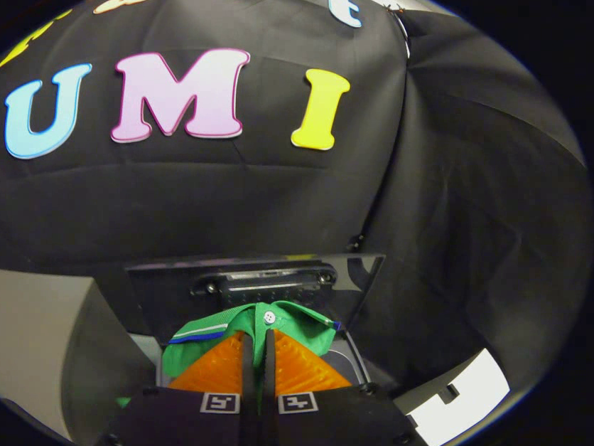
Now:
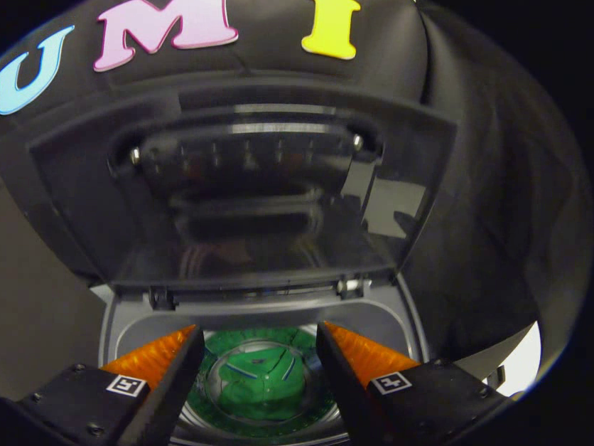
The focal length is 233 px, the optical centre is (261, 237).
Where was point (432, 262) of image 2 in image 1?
[386, 313]
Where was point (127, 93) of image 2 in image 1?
[141, 172]
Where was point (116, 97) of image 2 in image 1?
[131, 174]
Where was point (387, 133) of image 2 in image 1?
[339, 267]
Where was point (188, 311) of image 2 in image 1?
hidden
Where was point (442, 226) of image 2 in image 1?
[393, 285]
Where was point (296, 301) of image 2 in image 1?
hidden
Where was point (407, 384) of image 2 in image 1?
on the gripper
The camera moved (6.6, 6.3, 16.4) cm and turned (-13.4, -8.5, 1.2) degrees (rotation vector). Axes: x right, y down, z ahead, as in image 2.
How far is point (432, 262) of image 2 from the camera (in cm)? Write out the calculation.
Match in image 1: (386, 313)
Lens distortion: too large to triangulate
Depth ~ 64.0 cm
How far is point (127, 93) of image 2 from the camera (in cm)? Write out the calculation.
Match in image 1: (141, 172)
Lens distortion: too large to triangulate
Depth ~ 38.1 cm
